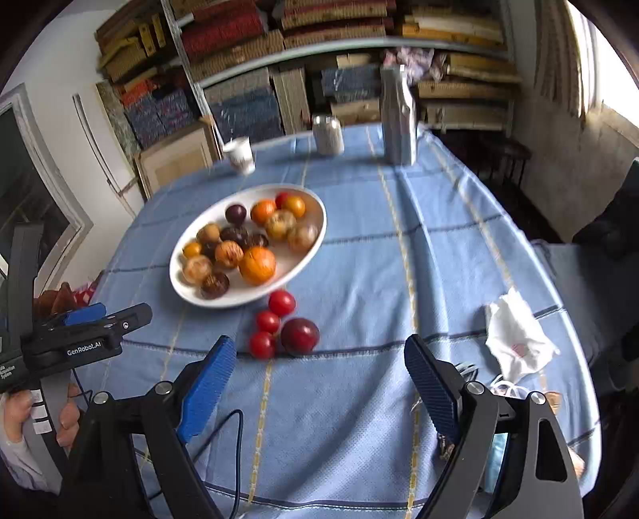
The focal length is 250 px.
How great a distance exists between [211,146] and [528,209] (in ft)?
6.726

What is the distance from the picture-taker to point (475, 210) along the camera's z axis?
1.054 feet

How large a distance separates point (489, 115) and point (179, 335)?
169.8 cm

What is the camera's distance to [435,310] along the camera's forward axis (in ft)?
0.783

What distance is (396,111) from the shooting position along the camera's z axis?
1.215 ft

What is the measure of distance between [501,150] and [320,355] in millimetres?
1489

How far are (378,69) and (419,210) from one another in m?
1.177

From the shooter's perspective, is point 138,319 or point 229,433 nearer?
point 138,319

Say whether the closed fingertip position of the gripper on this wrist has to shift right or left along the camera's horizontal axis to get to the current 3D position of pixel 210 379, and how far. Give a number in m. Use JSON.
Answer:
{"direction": "left", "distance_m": 0.046}

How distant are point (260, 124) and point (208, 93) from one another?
394 mm

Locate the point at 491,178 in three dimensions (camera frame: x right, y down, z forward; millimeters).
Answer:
(1287, -707, 1431)

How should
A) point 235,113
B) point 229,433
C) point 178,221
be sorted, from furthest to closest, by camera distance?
point 235,113
point 178,221
point 229,433

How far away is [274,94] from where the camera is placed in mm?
1089

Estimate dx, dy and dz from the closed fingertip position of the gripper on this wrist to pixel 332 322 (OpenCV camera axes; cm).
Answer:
(1.2, 1.9, 13.8)

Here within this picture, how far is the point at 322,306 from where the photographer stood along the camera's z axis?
283 millimetres

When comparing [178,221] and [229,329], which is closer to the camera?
[229,329]

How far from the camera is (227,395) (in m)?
0.231

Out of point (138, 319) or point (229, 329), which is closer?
point (138, 319)

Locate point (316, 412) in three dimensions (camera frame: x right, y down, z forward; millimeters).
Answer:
(-5, 133, 207)

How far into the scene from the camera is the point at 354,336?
0.251 meters

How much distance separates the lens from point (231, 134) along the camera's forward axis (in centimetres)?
125.1

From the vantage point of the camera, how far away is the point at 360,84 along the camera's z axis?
1024 mm

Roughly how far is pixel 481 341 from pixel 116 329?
31.9 centimetres

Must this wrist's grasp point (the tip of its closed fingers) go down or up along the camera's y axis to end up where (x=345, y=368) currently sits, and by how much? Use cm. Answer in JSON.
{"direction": "down", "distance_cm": 5.9}

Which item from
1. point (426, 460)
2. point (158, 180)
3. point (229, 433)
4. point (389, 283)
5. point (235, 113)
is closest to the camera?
point (426, 460)

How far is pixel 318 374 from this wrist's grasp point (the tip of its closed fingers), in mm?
123

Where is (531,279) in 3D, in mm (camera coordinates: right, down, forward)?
(263, 9, 225)
